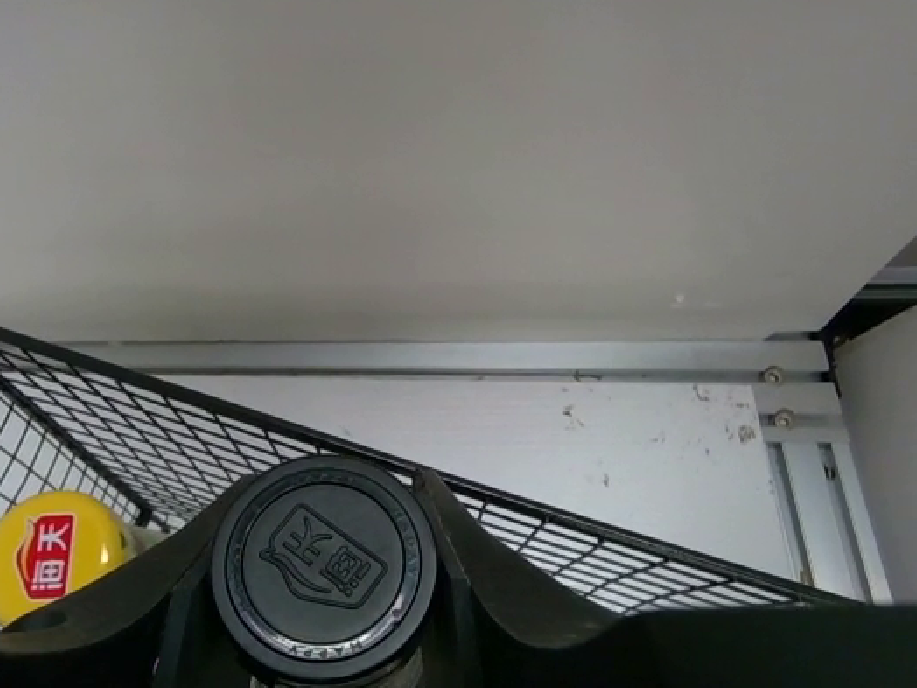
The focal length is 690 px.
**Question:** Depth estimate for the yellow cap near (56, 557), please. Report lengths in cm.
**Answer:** 15.4 cm

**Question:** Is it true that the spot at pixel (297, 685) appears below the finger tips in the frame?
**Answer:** yes

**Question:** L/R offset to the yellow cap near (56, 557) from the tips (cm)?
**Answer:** 6.4 cm left

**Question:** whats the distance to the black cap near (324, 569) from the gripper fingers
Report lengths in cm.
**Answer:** 5.7 cm

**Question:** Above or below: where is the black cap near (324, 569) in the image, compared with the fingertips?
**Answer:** below

